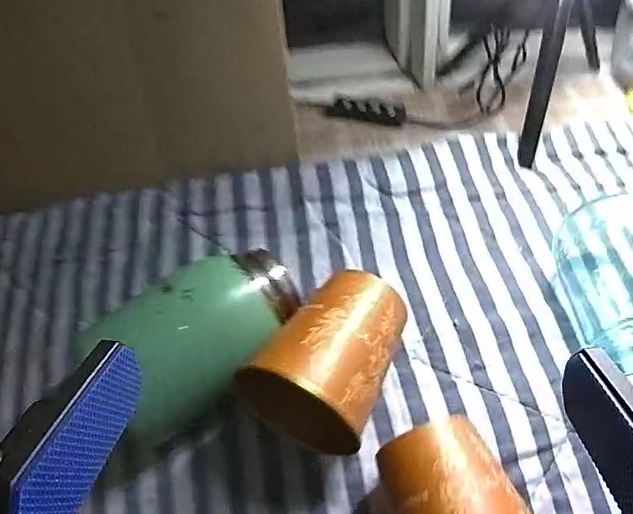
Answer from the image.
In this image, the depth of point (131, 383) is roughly 11.1 cm.
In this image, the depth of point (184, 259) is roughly 36.8 cm.
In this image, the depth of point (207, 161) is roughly 39.4 cm.
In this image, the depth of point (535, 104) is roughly 37.5 cm.
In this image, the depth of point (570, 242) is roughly 30.2 cm.
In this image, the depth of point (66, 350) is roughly 33.3 cm.
